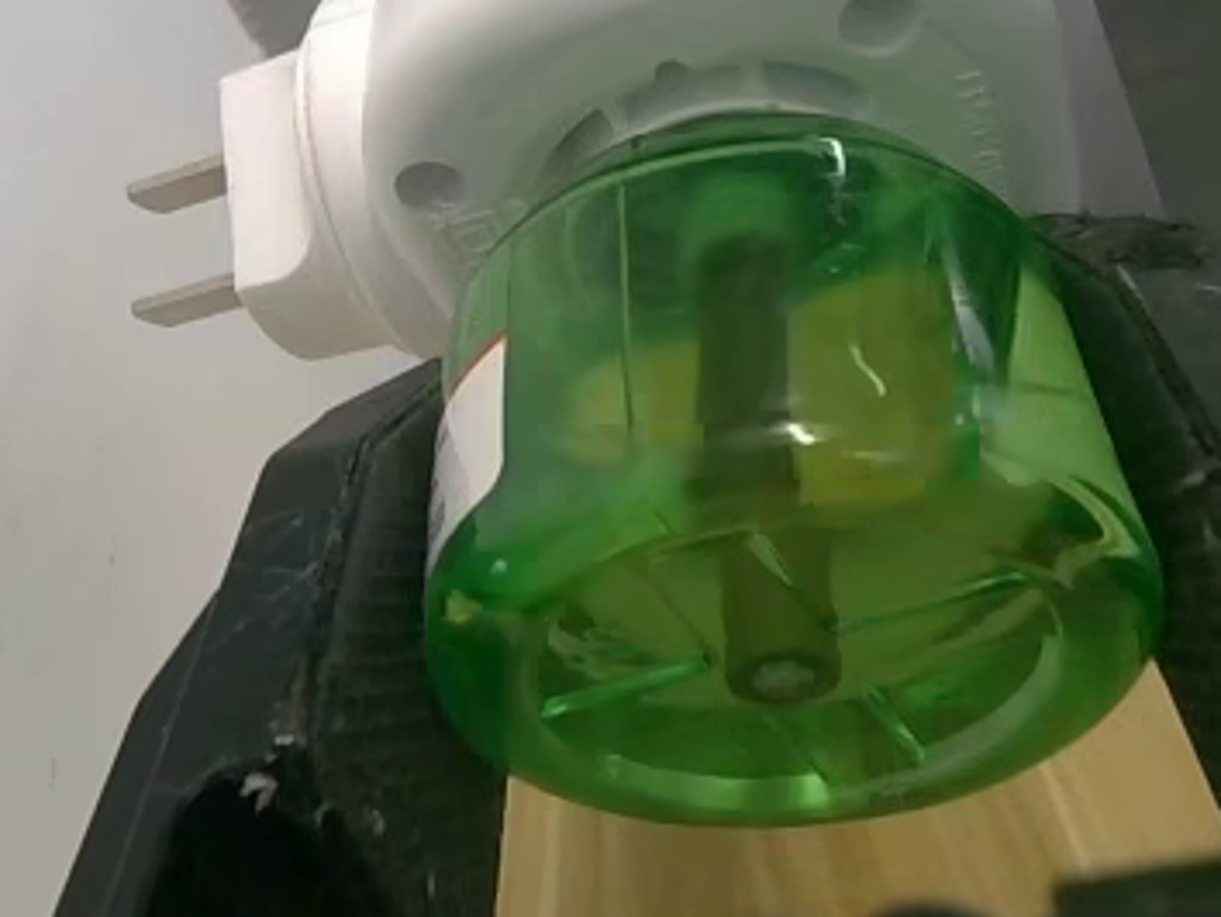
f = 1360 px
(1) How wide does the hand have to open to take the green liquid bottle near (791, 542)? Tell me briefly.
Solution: About 0.037 m across.
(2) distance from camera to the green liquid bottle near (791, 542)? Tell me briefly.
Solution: 0.071 m from the camera.
